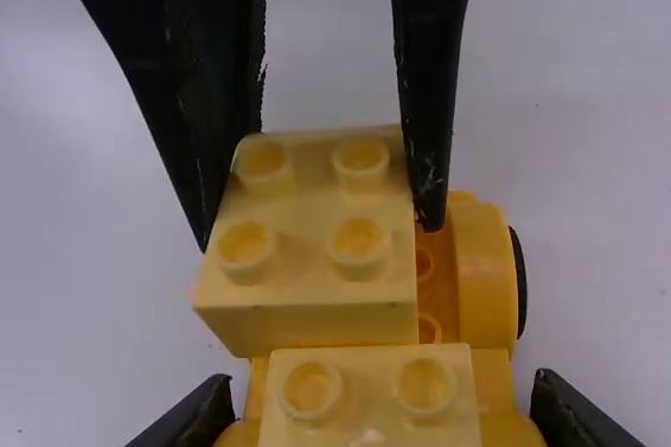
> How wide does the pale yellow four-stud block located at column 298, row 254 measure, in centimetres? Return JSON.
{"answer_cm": 3.2}
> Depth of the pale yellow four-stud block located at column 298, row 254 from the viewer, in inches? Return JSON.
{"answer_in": 2.8}
